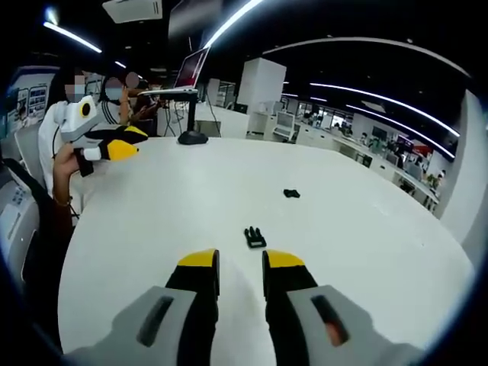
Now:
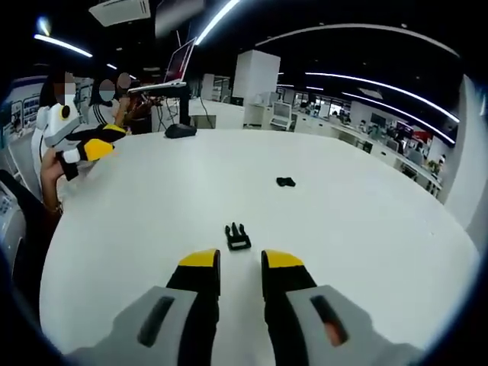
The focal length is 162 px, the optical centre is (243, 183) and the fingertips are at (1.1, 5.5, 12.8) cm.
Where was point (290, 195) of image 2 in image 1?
[296, 206]
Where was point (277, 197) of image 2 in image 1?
[284, 207]
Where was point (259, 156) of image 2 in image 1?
[267, 168]
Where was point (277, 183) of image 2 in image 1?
[284, 194]
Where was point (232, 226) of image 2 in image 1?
[250, 229]
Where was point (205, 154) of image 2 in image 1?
[216, 162]
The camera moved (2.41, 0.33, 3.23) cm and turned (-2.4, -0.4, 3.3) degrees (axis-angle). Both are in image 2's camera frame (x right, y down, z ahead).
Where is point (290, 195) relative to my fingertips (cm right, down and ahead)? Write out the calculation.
In image 1: (296, 206)
Lens distortion: small
Without the rotation = (296, 206) rotated by (2.4, 0.4, -3.3) degrees = (298, 196)
Shift in x = 298 - 290 = 8 px, too small to triangulate
Depth by eye ≈ 23.4 cm
Right of the camera ≈ 7.1 cm
Down from the camera ≈ 1.8 cm
From the fingertips = (right, down, depth) - fingertips = (7.1, 1.8, 23.4) - (1.1, 5.5, 12.8) = (6.0, -3.7, 10.6) cm
Between the fingers? no
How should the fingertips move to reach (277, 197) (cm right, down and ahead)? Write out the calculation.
In image 1: (284, 207)
Lens distortion: too large to triangulate
Depth by eye ≈ 22.6 cm
Right of the camera ≈ 4.9 cm
Down from the camera ≈ 1.9 cm
From the fingertips = (right, down, depth) - fingertips = (4.9, 1.9, 22.6) - (1.1, 5.5, 12.8) = (3.8, -3.6, 9.8) cm
Between the fingers? no
